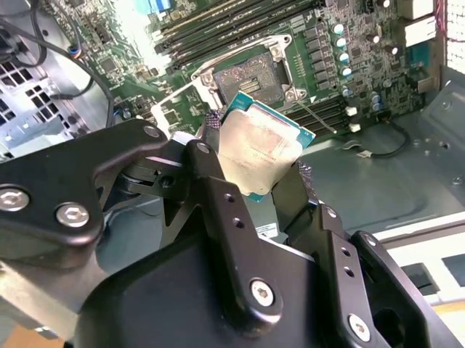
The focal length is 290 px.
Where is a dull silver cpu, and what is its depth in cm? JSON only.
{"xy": [261, 148], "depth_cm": 14.4}
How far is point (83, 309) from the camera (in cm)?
5.5
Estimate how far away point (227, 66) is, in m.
0.278
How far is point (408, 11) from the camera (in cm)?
23.2
